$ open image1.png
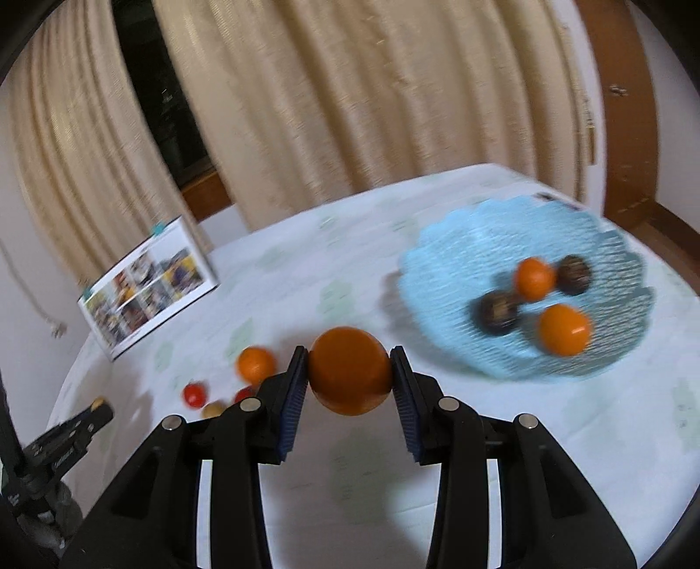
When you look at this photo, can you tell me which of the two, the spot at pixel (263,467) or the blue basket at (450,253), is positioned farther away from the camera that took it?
The blue basket at (450,253)

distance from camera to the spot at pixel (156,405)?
About 24.8 cm

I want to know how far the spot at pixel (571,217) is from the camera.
About 19.6 cm

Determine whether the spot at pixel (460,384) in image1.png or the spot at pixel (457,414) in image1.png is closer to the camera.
The spot at pixel (457,414) in image1.png

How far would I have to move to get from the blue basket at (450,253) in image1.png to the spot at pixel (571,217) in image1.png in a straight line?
About 14.2 cm

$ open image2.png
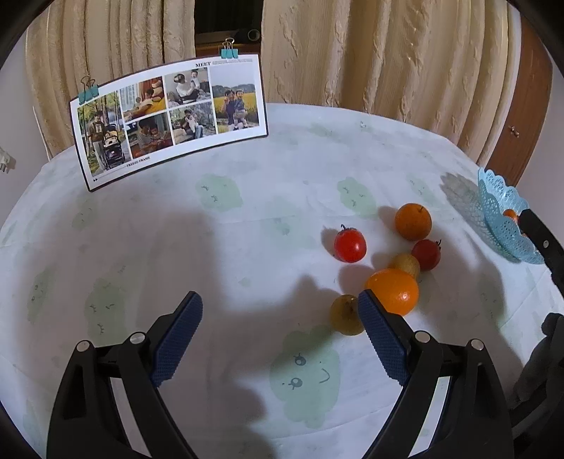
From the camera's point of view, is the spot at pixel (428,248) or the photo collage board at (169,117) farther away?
The photo collage board at (169,117)

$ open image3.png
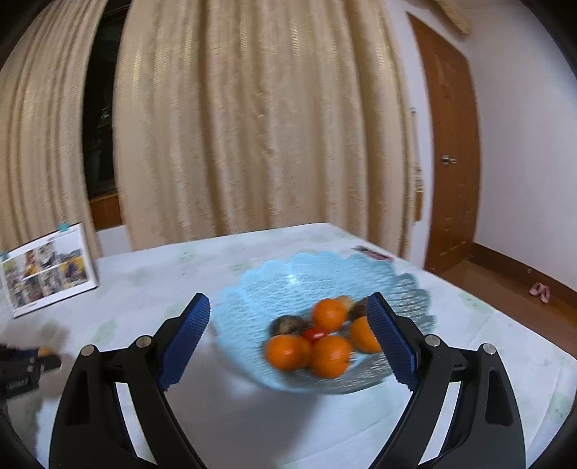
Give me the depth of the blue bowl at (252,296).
About 25.8 cm

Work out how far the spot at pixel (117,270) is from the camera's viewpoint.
About 39.7 cm

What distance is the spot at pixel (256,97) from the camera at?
About 61.6 cm

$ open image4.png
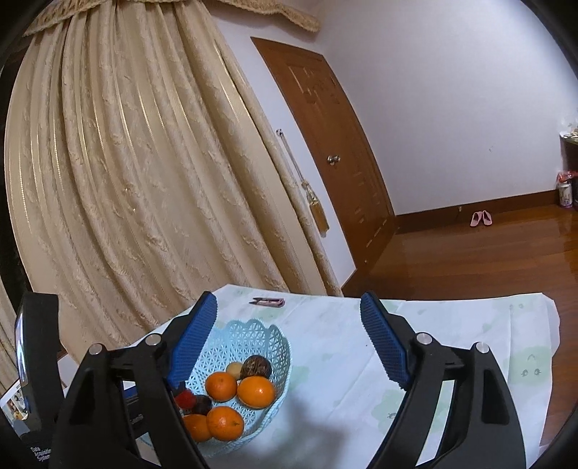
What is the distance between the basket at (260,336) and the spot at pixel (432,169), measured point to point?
About 220.9 cm

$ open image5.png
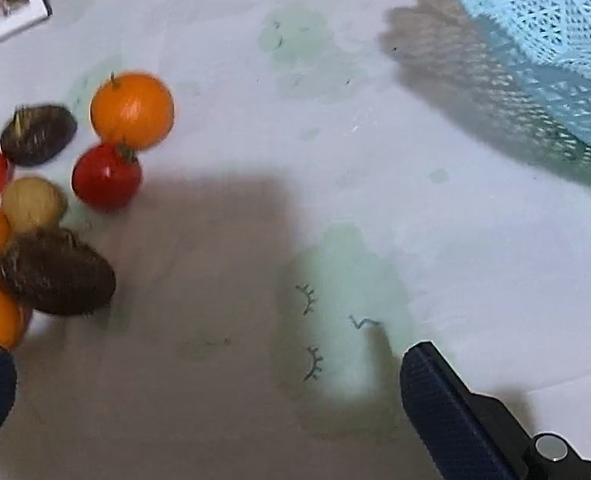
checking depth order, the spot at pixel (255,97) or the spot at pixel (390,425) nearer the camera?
The spot at pixel (390,425)

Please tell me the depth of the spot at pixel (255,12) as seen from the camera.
About 28.9 cm

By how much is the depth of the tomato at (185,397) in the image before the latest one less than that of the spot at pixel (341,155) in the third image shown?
61.1 cm

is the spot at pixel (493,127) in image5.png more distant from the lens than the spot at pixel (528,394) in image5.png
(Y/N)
Y

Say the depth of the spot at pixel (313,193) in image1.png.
About 62.3 cm

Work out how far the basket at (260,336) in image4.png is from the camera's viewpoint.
About 26.6 cm

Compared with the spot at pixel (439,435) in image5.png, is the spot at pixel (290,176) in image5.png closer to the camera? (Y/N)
N

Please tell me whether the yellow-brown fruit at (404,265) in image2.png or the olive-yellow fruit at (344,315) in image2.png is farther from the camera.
The yellow-brown fruit

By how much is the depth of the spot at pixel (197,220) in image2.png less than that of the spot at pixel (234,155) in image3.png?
53.2 cm

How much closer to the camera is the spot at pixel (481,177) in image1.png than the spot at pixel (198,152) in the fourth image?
37.1 cm

